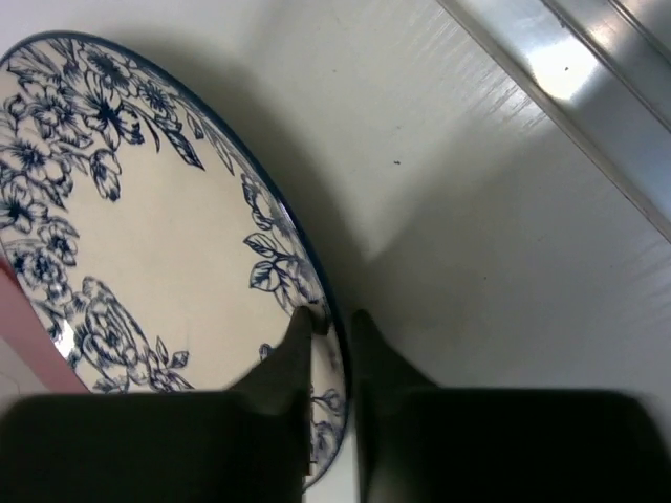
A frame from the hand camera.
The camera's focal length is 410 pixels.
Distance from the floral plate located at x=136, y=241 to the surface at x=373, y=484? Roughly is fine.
16cm

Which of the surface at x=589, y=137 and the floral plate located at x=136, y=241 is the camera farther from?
the floral plate located at x=136, y=241

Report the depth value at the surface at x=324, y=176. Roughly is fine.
13cm

